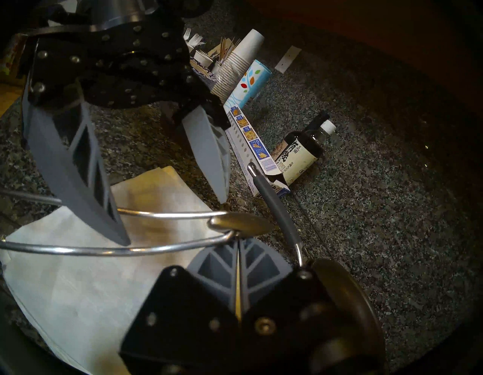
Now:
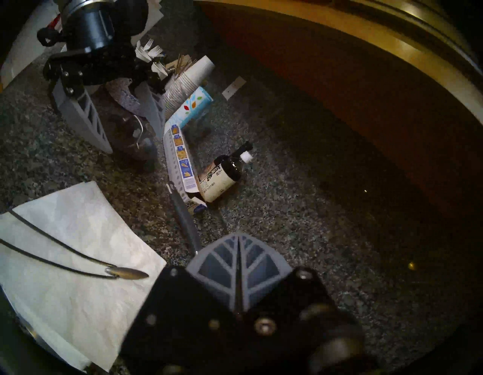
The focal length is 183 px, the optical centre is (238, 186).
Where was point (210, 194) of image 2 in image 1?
[288, 177]
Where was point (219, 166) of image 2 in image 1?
[295, 142]
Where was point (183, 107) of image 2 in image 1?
[240, 85]
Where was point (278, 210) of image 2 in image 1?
[374, 187]
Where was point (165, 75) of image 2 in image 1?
[210, 61]
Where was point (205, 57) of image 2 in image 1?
[253, 30]
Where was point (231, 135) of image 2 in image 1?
[295, 110]
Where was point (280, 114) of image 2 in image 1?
[353, 75]
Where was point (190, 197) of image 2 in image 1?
[272, 181]
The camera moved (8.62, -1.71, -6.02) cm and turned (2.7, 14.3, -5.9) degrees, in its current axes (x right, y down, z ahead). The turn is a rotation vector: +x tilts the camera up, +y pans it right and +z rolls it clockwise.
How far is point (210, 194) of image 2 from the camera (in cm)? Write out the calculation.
Same point in image 1: (288, 177)
Lens distortion: small
With the camera's turn undone = (288, 177) rotated by (-2.7, -14.3, 5.9) degrees = (241, 189)
Disparity in x = 241 − 210 = 31 px
Pixels from centre = 241 − 238 = 3 px
Depth = (focal length × move right − pixels from centre × move ahead) ÷ disparity = (183 × 8.62 − 3 × (-6.02)) ÷ 31 = (1577.46 − (-18.06)) ÷ 31 = 1595.52 ÷ 31 = 51.5 cm
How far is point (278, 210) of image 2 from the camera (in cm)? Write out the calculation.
Same point in image 1: (374, 187)
Lens distortion: too large to triangulate
Depth ≈ 49.6 cm
